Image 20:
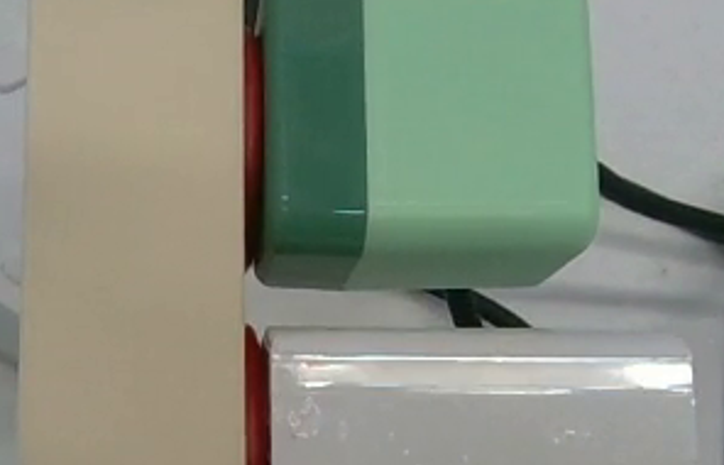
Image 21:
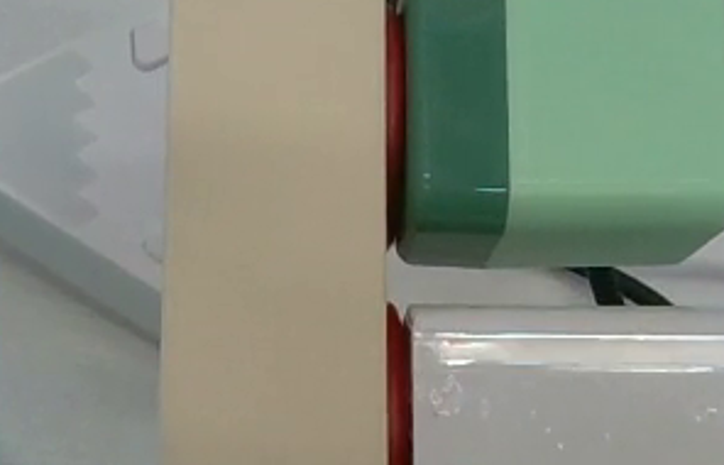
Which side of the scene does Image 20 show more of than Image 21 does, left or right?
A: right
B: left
A
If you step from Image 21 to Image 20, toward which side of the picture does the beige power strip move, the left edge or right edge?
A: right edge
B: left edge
B
